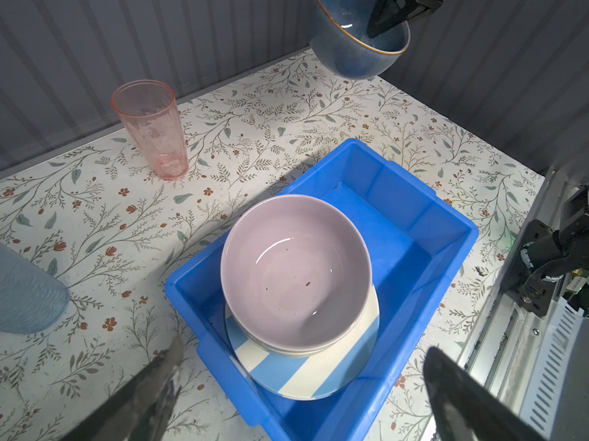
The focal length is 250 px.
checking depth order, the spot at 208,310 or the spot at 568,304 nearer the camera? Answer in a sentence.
It's the spot at 208,310.
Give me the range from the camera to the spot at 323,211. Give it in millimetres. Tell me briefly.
Somewhere near 285 mm.
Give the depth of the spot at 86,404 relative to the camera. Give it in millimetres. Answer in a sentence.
It's roughly 294 mm from the lens.
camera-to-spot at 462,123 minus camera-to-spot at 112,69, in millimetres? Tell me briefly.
About 206 mm further away.
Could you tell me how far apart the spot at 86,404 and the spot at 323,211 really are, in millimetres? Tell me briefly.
About 348 mm apart.
